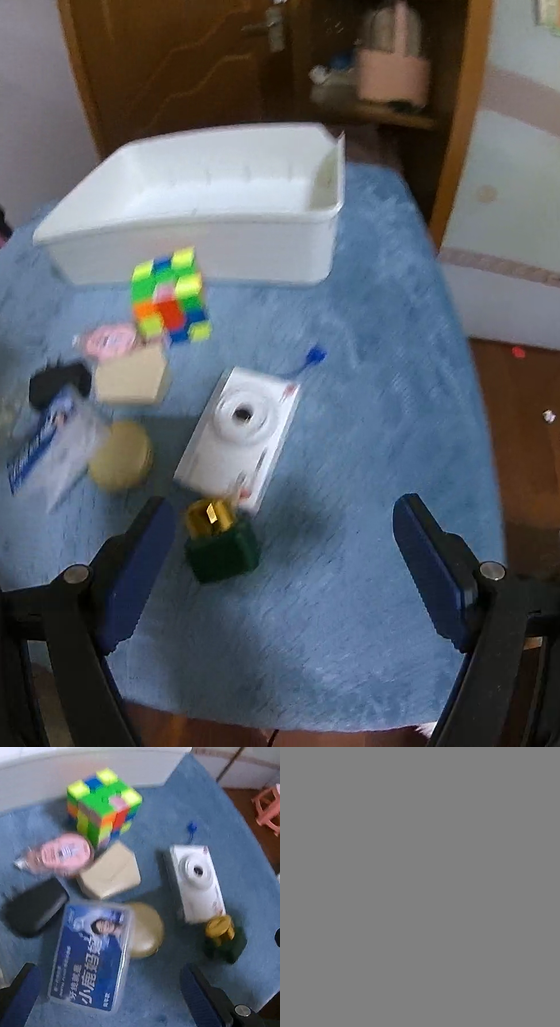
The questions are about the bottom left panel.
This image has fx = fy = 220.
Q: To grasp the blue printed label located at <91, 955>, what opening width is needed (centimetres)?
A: around 6.0 centimetres
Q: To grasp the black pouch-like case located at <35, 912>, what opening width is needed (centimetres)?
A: around 3.9 centimetres
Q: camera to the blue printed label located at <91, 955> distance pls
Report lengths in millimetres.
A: around 168 millimetres
